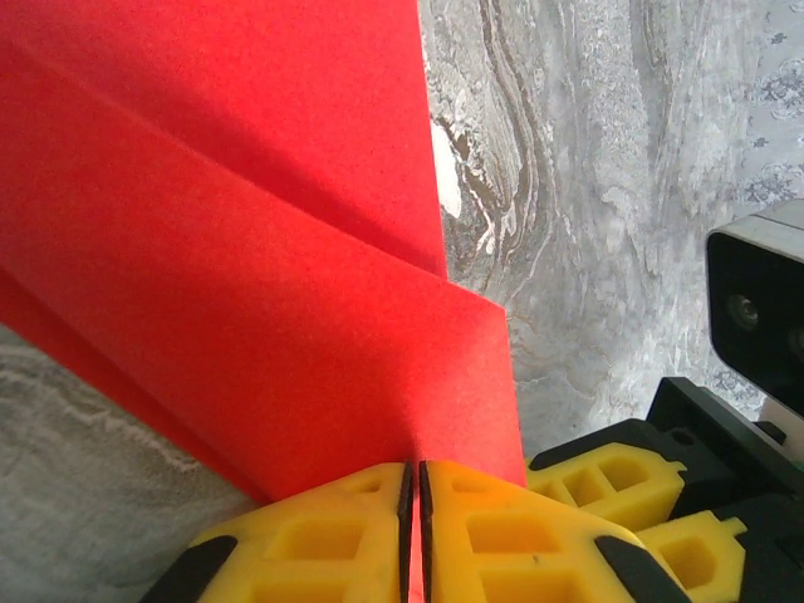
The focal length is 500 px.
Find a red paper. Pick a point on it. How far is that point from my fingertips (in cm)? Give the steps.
Where the fingertips would meet: at (415, 487), depth ≈ 9.3 cm
Red paper: at (314, 357), depth ≈ 7.5 cm
Forward = object depth − fingertip depth = 7.5 − 9.3 = -1.8 cm
Right of the fingertips ≈ -1.5 cm
Down from the fingertips ≈ -2.7 cm
Total distance = √(forward² + right² + down²) = √((-1.8)² + (-1.5)² + (-2.7)²) = 3.6 cm
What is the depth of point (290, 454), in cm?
7.6
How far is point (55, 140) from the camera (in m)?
0.047
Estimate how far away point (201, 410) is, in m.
0.064
